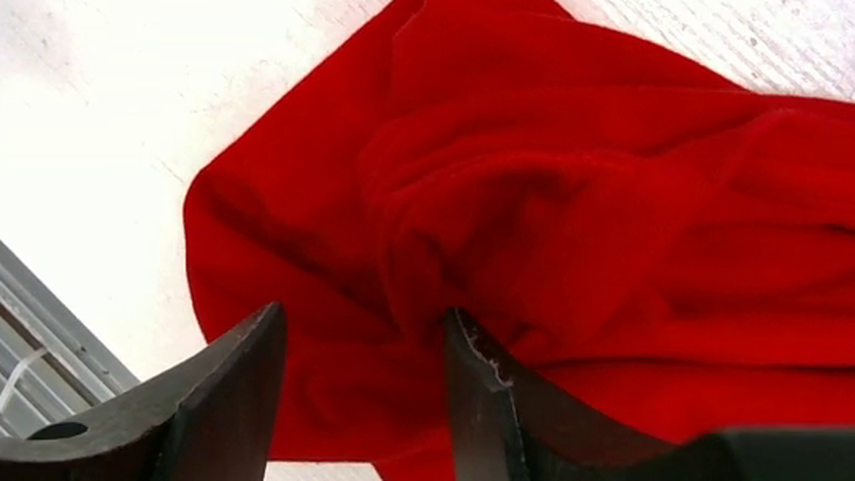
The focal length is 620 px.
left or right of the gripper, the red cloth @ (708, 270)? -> right
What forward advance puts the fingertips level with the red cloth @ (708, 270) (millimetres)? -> approximately 24 mm
